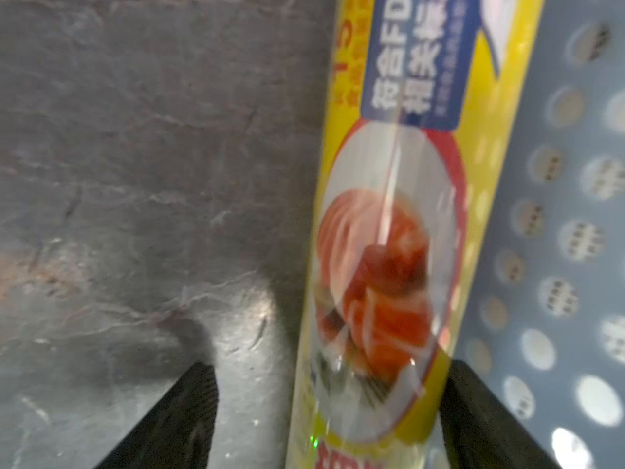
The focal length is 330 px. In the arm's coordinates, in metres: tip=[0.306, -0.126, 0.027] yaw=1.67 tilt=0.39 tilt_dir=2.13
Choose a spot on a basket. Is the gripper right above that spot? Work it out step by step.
Basket: pixel (609, 219)
Going straight down, the gripper lands at: (321, 383)
Error right in the picture ~ 0.056 m
Error up in the picture ~ 0.051 m
Picture right, in the arm's axes = (cos(yaw), sin(yaw)) = (cos(1.67), sin(1.67)) = (-0.099, 0.995)
Picture up, in the arm's axes = (-sin(yaw), cos(yaw)) = (-0.995, -0.099)
Move = error right * picture right + error up * picture up = 0.056 * (-0.099, 0.995) + 0.051 * (-0.995, -0.099) = (-0.056, 0.051) m
New position = tip + move = (0.306, -0.126) + (-0.056, 0.051) = (0.250, -0.075) m
Distance to move = sqrt((-0.056)**2 + 0.051**2) = 0.076 m
Lined up (within 0.02 m)? 0.076 >= 0.02, so no
